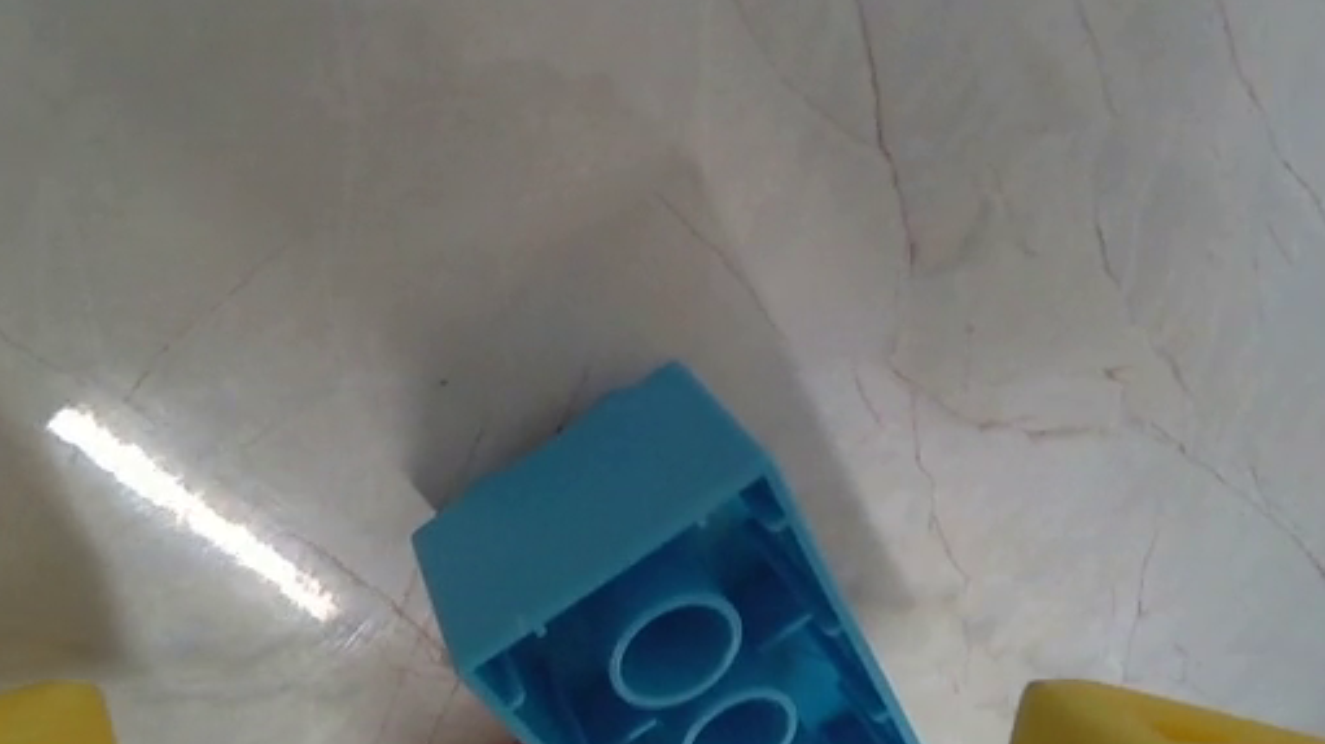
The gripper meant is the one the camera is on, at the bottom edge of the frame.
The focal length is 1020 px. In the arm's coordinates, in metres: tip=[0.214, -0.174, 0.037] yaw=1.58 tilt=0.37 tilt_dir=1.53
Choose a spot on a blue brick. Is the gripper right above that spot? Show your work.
Blue brick: pixel (639, 607)
Going straight down, the gripper lands at: (561, 735)
Offset right in the image ~ 0.007 m
Offset up in the image ~ 0.014 m
Image right, in the arm's axes = (cos(yaw), sin(yaw)) = (cos(1.58), sin(1.58)) = (-0.009, 1.000)
Image up, in the arm's axes = (-sin(yaw), cos(yaw)) = (-1.000, -0.009)
Move = offset right * image right + offset up * image up = 0.007 * (-0.009, 1.000) + 0.014 * (-1.000, -0.009) = (-0.014, 0.007) m
Target = tip + move = (0.214, -0.174) + (-0.014, 0.007) = (0.200, -0.167) m
Distance to move = sqrt((-0.014)**2 + 0.007**2) = 0.016 m
Lined up (within 0.02 m)? 0.016 < 0.02, so yes
